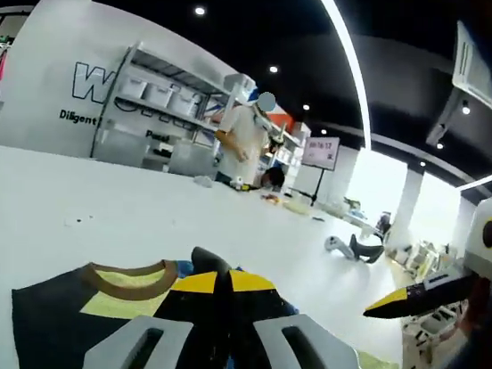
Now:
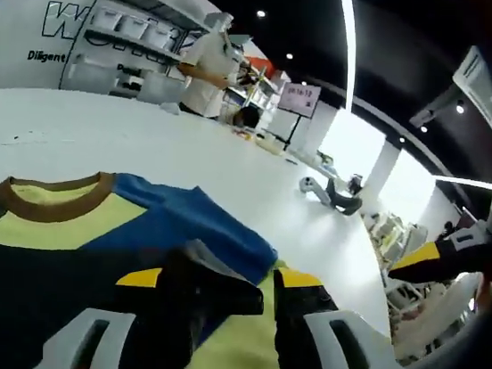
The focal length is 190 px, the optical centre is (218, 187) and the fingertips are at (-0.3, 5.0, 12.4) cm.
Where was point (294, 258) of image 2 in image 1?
[319, 312]
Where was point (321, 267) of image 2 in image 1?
[342, 317]
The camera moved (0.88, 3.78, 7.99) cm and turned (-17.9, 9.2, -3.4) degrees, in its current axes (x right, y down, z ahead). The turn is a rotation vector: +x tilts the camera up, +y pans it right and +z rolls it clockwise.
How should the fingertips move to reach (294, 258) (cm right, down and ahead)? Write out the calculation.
Match in image 1: (319, 312)
Lens distortion: too large to triangulate
Depth by eye: about 22.5 cm
Right of the camera: about 10.1 cm
Down from the camera: about 9.5 cm
Offset = (right, down, depth) - fingertips = (10.1, 9.5, 22.5) - (-0.3, 5.0, 12.4) = (10.4, 4.5, 10.1) cm
Is that point where the fingertips would close? no
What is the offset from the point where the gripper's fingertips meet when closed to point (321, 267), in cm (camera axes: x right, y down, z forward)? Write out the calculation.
Match in image 1: (342, 317)
Lens distortion: too large to triangulate
Depth by eye: about 22.9 cm
Right of the camera: about 15.0 cm
Down from the camera: about 11.7 cm
Offset = (right, down, depth) - fingertips = (15.0, 11.7, 22.9) - (-0.3, 5.0, 12.4) = (15.3, 6.7, 10.5) cm
Is that point where the fingertips would close? no
